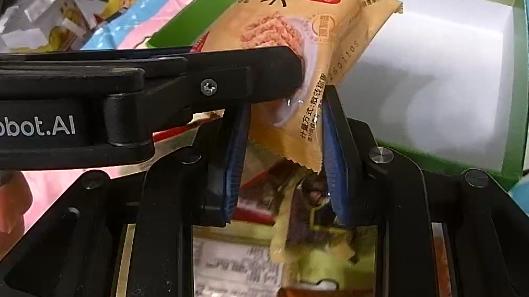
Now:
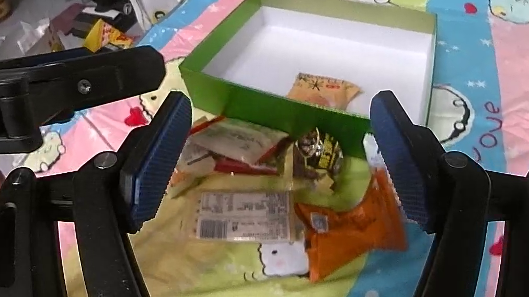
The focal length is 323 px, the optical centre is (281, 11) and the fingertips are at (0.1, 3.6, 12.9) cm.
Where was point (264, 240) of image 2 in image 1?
out of view
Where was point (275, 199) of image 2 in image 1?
[262, 260]
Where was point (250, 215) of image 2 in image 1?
[223, 277]
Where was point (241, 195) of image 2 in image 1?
[216, 245]
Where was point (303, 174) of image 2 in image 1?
[306, 238]
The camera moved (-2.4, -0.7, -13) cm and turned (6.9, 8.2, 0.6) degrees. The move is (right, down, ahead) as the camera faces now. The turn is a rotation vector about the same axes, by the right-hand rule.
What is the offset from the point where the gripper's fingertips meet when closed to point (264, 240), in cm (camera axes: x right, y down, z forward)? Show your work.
Same point in image 1: out of view, so can't triangulate
Depth by eye ≈ 22.5 cm
Right of the camera ≈ -1.5 cm
Down from the camera ≈ 19.6 cm
Offset = (right, down, depth) − fingertips = (-1.5, 19.6, 22.5) − (0.1, 3.6, 12.9) = (-1.6, 16.0, 9.6) cm
If I closed now, would that point be between the fingertips? no
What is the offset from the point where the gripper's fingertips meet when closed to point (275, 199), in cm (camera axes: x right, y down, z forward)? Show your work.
Same point in image 1: (262, 260)
Lens distortion: too large to triangulate
Depth by eye ≈ 26.0 cm
Right of the camera ≈ -0.6 cm
Down from the camera ≈ 17.2 cm
Offset = (right, down, depth) − fingertips = (-0.6, 17.2, 26.0) − (0.1, 3.6, 12.9) = (-0.7, 13.6, 13.1) cm
If I closed now, would that point be between the fingertips? no
